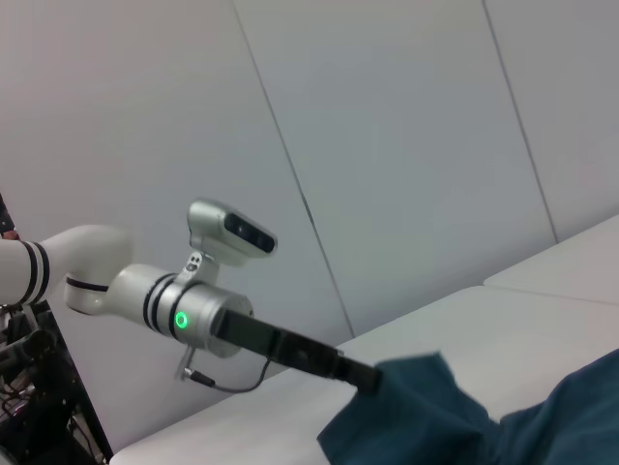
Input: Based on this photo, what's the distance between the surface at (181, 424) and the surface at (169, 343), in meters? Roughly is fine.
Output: Roughly 0.12 meters
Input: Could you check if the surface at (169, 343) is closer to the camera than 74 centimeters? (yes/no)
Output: No
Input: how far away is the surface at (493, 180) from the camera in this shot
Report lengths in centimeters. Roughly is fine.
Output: Roughly 101 centimeters
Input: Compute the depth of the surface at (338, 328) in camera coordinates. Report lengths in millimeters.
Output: Roughly 975 millimeters
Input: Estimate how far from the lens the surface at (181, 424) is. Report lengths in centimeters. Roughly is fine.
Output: Roughly 90 centimeters
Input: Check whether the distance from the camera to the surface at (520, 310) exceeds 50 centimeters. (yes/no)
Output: Yes
